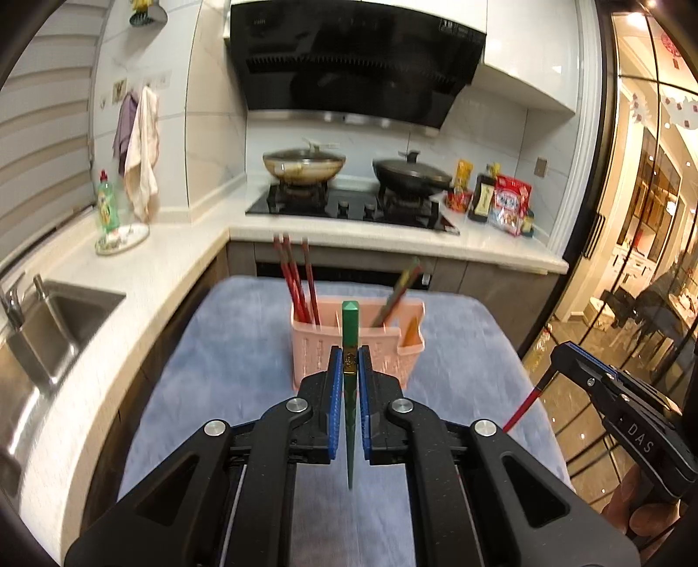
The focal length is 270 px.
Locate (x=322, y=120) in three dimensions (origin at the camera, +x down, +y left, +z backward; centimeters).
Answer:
(-76.0, 12.8, -108.8)

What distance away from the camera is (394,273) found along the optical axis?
0.876m

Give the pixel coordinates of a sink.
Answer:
(56, 323)

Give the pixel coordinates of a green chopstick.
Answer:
[349,331]

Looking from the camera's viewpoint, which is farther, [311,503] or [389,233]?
[389,233]

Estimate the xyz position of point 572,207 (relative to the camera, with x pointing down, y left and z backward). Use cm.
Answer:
(-32.1, -94.6, -81.7)

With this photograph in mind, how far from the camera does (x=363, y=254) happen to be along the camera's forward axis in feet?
2.730

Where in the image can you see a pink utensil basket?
(314, 344)

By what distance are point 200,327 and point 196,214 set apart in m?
0.468

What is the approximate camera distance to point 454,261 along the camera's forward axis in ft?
2.819

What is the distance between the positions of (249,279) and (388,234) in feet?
1.430

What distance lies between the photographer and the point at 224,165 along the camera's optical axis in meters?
0.933

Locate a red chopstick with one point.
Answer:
[521,409]

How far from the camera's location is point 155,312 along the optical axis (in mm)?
403

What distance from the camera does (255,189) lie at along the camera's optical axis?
1111mm

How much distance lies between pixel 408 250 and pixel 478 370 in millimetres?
452

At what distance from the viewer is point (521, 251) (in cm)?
89.6

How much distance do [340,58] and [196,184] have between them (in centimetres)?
66.0

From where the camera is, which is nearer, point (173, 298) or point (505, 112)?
point (173, 298)

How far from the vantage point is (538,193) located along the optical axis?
3.417 ft

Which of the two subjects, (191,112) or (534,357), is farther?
(534,357)
